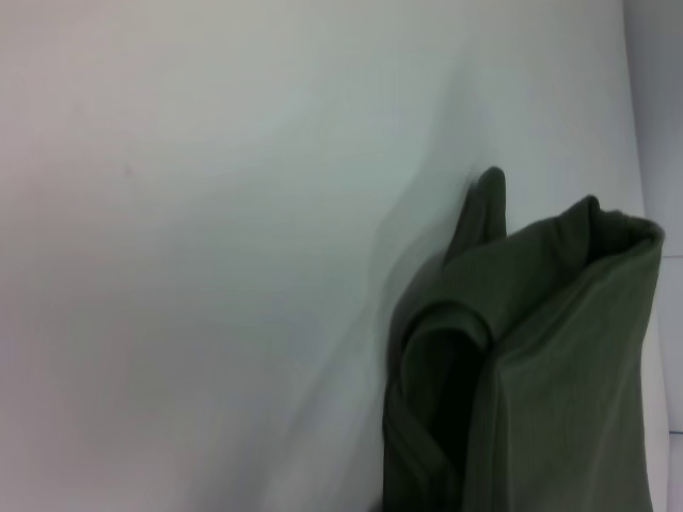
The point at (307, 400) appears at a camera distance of 16.4 centimeters.
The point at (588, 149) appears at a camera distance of 54.3 centimeters.
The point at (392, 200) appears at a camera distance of 21.4 centimeters.
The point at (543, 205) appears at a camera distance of 40.2 centimeters.
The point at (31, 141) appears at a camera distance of 10.1 centimeters.
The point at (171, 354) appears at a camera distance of 12.4 centimeters.
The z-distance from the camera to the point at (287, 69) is 16.3 centimeters.
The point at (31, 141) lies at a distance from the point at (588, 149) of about 51.7 centimeters.
